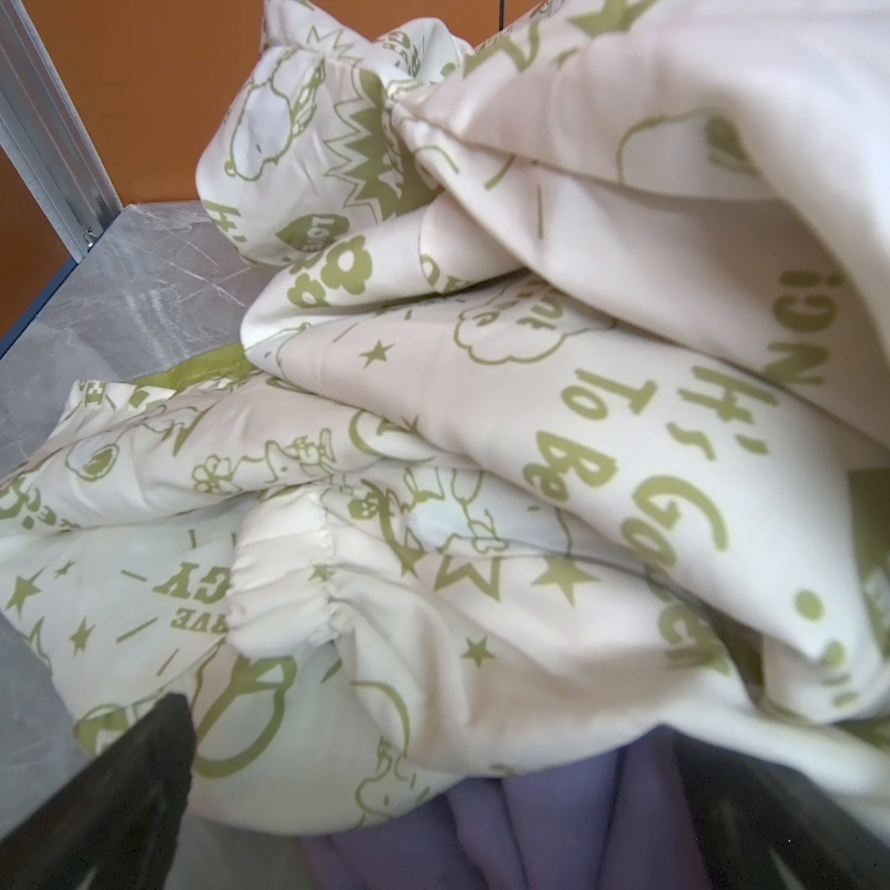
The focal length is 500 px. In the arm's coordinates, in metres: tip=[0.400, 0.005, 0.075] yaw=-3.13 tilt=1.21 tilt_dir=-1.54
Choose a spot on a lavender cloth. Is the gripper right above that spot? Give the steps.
Lavender cloth: at (592, 823)
Where the gripper would land: (437, 734)
Offset right in the picture ≈ 0.031 m
Offset up in the picture ≈ -0.012 m
Picture right, in the arm's axes = (cos(yaw), sin(yaw)) = (cos(-3.13), sin(-3.13)) = (-1.000, -0.012)
Picture up, in the arm's axes = (-sin(yaw), cos(yaw)) = (0.012, -1.000)
Move = offset right × picture right + offset up × picture up = 0.031 × (-1.000, -0.012) + (-0.012) × (0.012, -1.000) = (-0.031, 0.012) m
Target = tip + move = (0.400, 0.005) + (-0.031, 0.012) = (0.369, 0.017) m
Distance to move = √((-0.031)² + 0.012²) = 0.033 m
Lined up (within 0.02 m)? 0.033 ≥ 0.02, so no
